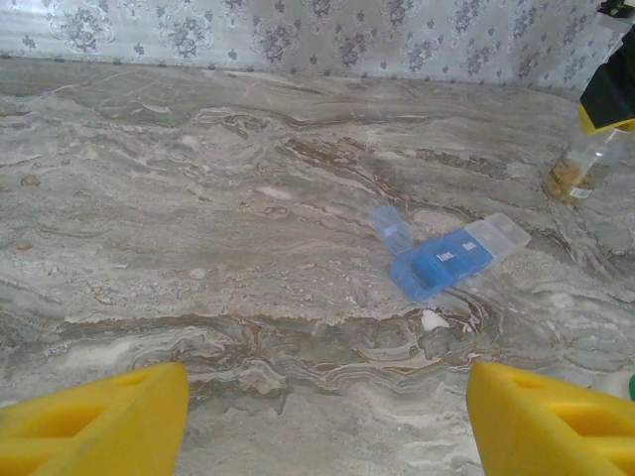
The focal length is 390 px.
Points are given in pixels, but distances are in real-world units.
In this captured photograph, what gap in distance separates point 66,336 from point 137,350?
0.043m

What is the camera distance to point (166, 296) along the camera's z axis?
26.8 centimetres

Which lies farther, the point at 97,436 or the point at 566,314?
the point at 566,314

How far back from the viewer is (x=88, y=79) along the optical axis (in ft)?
1.447

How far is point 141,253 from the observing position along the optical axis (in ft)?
0.946

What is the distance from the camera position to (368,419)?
0.235 m

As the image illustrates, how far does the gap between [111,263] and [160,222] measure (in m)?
0.051

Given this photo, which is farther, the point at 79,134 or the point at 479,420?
the point at 79,134

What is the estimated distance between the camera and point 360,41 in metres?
0.565

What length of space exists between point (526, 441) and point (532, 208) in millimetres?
418

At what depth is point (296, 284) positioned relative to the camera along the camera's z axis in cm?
29.6

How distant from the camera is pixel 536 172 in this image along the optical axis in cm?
49.0

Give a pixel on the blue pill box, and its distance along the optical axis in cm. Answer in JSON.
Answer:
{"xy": [442, 262], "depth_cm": 31.0}

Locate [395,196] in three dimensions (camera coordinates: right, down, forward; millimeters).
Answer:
(74, -42, 396)

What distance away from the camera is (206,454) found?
20.6cm

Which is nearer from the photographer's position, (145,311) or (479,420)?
(479,420)

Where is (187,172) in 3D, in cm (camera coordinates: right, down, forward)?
(-12.6, -6.2, 36.2)

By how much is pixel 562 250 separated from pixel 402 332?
21.7cm
